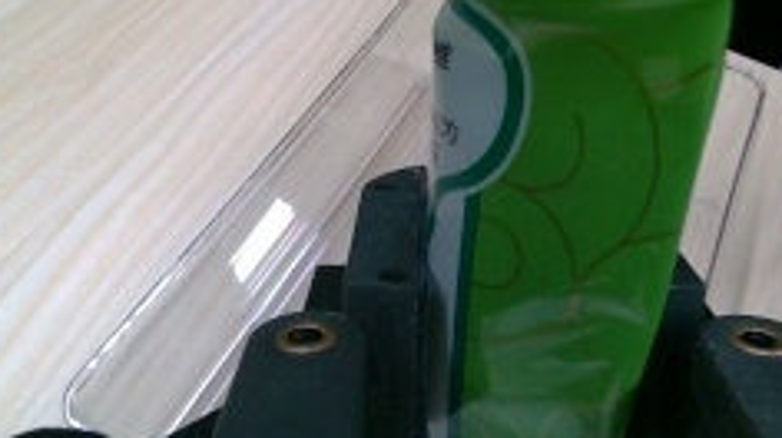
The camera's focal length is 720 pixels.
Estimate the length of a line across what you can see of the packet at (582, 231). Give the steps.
Actual span: about 2.4 cm
Endpoints: (432, 227), (677, 235)
Span in pixels = sqrt((677 - 432)^2 + (235 - 227)^2) = 245 px
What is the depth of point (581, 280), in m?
0.071
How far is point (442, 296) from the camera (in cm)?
7.7
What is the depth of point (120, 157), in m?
0.331
